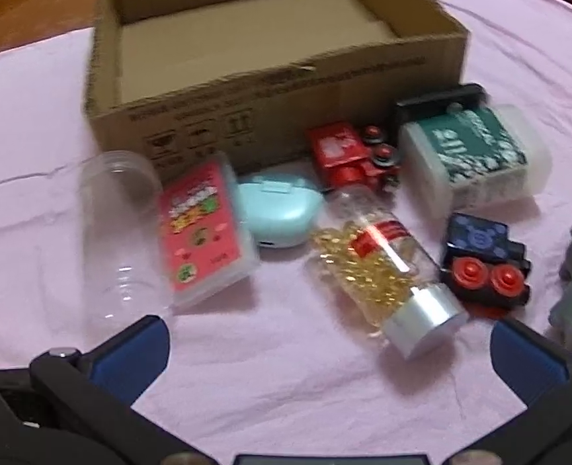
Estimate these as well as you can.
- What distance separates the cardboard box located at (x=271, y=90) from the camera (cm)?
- 28.5 cm.
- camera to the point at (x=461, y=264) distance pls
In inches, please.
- 9.7 in.
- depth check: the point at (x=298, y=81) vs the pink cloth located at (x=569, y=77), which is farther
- The pink cloth located at (x=569, y=77).
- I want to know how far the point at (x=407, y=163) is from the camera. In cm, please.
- 31.1 cm.
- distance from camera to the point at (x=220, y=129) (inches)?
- 11.7 in.
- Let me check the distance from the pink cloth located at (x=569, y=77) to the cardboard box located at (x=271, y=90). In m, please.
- 0.287 m.
